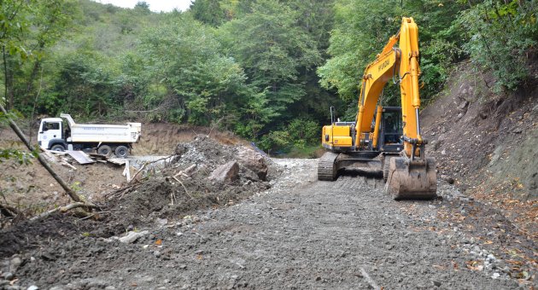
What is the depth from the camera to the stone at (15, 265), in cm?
341.6
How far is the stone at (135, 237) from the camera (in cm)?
446.9
